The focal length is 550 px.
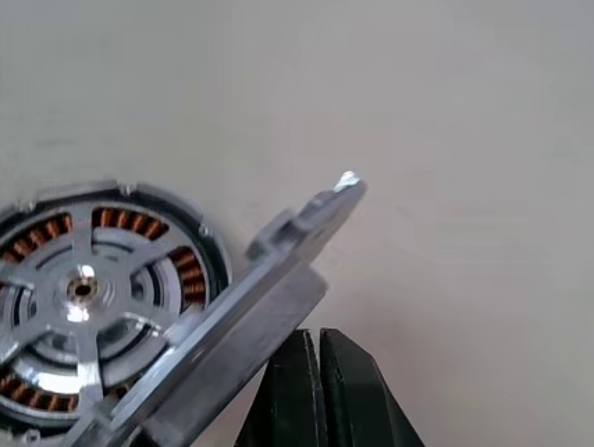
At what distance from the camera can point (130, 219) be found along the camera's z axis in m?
0.184

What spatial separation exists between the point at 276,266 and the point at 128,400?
0.095 feet

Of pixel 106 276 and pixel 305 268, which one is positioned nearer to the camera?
pixel 305 268

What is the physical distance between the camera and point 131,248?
0.177 metres

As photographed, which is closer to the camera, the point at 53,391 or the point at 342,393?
the point at 342,393

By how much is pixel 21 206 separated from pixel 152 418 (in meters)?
0.126

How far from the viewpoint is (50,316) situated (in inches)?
6.21

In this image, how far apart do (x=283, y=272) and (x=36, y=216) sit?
0.397 feet

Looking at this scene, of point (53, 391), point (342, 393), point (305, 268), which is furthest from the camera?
point (53, 391)

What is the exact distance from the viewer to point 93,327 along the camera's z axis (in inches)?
6.22

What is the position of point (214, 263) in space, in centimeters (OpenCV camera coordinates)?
(-2.7, 1.3, 18.0)

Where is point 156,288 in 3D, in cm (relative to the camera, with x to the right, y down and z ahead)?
(-4.5, 2.1, 17.1)

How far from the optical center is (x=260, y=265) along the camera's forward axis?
8.1 centimetres

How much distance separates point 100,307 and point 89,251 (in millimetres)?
21

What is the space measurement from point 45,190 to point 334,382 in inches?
7.01

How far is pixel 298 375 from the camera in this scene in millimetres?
81

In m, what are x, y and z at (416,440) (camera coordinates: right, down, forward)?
(0.016, 0.029, 0.072)

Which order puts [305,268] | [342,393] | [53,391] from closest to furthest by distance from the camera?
1. [342,393]
2. [305,268]
3. [53,391]

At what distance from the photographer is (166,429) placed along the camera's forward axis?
7.9cm

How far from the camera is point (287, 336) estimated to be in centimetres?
9.0

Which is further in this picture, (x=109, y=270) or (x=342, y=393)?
(x=109, y=270)

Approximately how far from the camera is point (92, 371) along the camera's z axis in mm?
151
